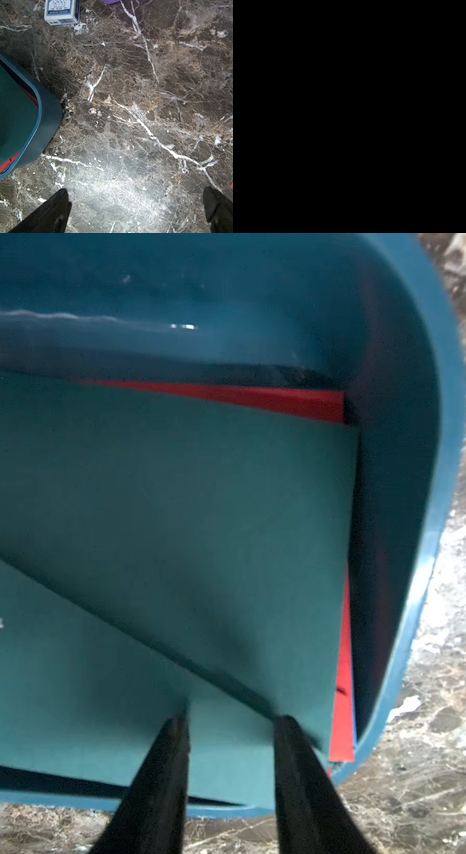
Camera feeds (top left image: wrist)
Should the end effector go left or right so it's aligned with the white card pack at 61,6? left
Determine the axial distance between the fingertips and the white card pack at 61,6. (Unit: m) 0.259 m
